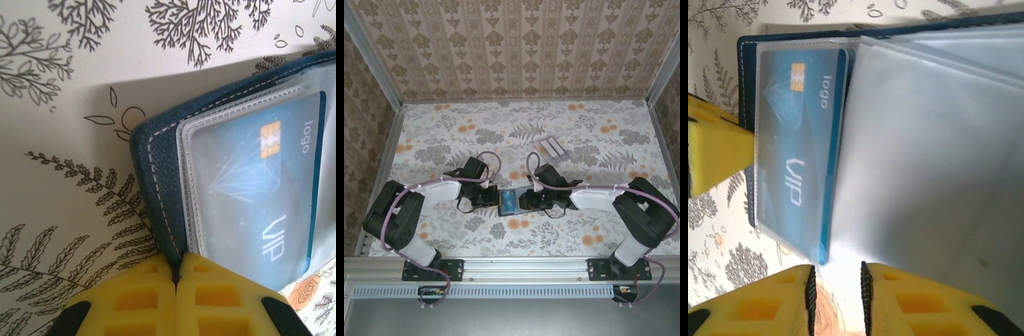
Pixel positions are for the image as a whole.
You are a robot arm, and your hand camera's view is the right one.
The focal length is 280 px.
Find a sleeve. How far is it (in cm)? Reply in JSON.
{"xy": [797, 148], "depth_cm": 12.0}
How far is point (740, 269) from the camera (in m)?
0.194
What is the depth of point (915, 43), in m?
0.093
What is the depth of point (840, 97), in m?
0.102
